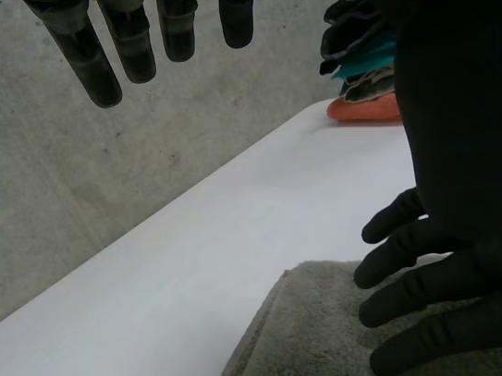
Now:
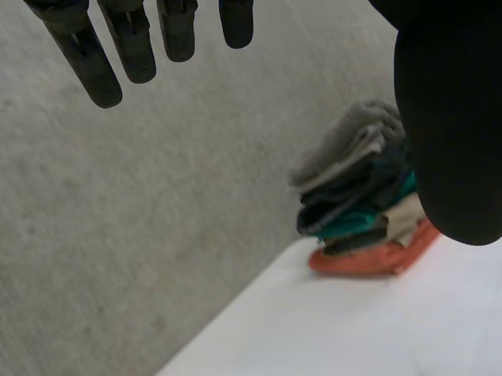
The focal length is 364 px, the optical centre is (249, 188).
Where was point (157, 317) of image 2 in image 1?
[172, 151]
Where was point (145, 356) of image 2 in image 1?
[160, 184]
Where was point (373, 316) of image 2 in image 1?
[390, 150]
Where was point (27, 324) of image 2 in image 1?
[48, 135]
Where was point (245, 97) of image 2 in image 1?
out of view
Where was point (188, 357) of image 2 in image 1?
[200, 189]
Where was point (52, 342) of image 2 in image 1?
[72, 155]
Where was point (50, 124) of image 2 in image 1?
out of view
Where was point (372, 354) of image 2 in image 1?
[385, 176]
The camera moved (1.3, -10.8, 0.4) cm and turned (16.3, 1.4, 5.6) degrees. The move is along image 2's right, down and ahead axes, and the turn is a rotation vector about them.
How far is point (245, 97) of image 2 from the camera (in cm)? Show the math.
In image 1: out of view, so can't triangulate
Depth ≈ 102.1 cm
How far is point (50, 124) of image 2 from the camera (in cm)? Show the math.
In image 1: out of view, so can't triangulate
Depth ≈ 68.0 cm
